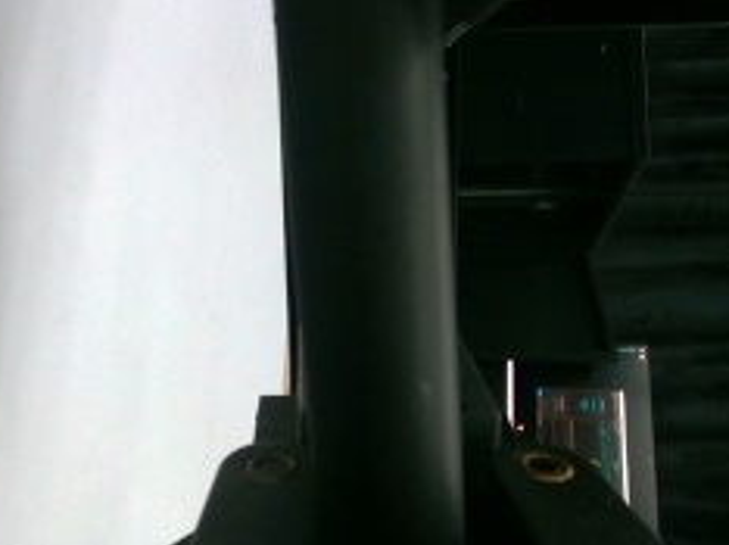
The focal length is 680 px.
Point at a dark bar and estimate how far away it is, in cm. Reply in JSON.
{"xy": [356, 1], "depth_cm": 5.3}
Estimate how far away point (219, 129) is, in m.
0.359
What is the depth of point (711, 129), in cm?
232.9
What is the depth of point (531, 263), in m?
1.900
